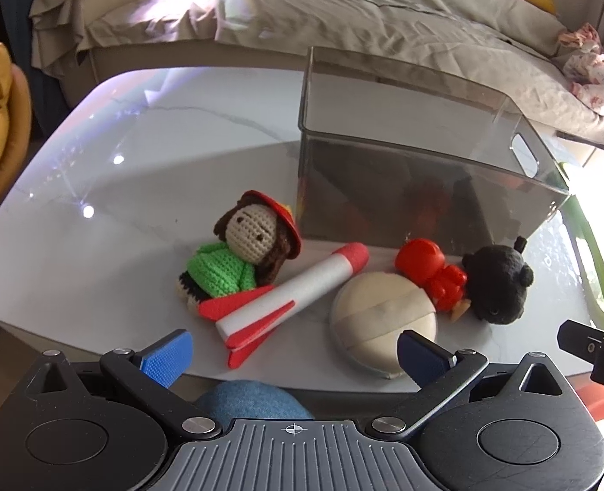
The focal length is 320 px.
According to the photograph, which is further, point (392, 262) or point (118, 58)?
point (118, 58)

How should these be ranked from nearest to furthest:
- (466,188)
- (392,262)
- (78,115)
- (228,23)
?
(466,188) → (392,262) → (78,115) → (228,23)

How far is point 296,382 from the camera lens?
26.6 centimetres

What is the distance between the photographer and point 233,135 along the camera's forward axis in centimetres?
45.8

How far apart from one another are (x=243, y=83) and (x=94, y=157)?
0.308m

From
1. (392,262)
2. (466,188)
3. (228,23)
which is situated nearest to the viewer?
(466,188)

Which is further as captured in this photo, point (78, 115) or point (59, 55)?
point (59, 55)

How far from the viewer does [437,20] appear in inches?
38.28

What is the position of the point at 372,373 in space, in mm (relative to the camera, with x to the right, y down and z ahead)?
(65, 117, 276)

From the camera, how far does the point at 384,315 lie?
0.894 ft

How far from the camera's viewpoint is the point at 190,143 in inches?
17.43

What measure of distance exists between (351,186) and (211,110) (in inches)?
13.28

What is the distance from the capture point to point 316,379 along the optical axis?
0.886 ft

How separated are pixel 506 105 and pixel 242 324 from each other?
17.75 inches

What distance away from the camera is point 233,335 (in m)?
0.246

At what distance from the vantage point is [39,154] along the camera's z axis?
41.9 centimetres

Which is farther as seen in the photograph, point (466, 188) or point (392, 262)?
point (392, 262)

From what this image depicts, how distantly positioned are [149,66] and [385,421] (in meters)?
1.233

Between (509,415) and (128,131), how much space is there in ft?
1.871

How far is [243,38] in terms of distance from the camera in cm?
85.5

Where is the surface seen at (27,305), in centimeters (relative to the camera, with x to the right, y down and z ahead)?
(-31.9, 6.7, 26.8)

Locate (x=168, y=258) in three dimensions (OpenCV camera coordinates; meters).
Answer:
(-0.144, 0.013, 0.327)

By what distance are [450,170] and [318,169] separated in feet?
0.389
